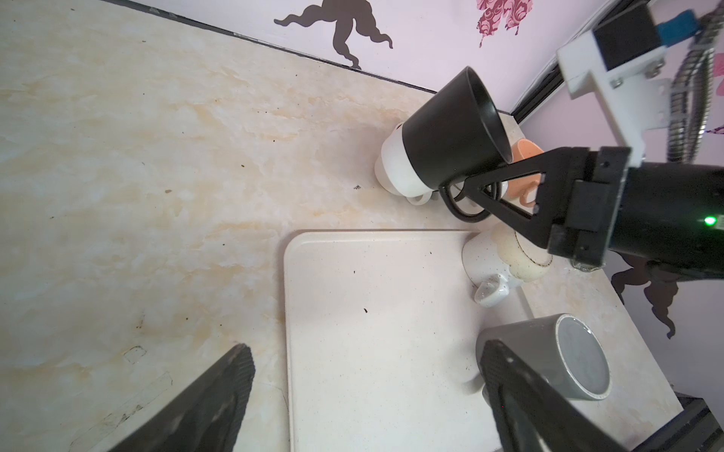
<question>Which lies at the greater depth: the surface at column 260, row 96 or the surface at column 419, row 353?</question>
<answer>surface at column 260, row 96</answer>
<question>What distance separates the surface at column 175, row 95 from the camera? (in millimetres)</question>
<answer>355</answer>
<question>If I'm looking through this camera, how far away is the speckled mug located at column 498, row 266? (in millimetres)</question>
<answer>355</answer>
<question>Need to know how much deeper the surface at column 124, row 368 is than the surface at column 585, row 255. (in millimetres)</question>
<answer>76</answer>
<question>How far away does the surface at column 230, row 69 sit from the point where this was shot? (in millimetres)</question>
<answer>413</answer>
<question>Could you estimate how far the surface at column 495, row 151 is from the camera? (in millimetres)</question>
<answer>201</answer>
<question>How far is the surface at column 230, row 69 located from the speckled mug located at column 498, row 266? (in millimetres)</question>
<answer>508</answer>
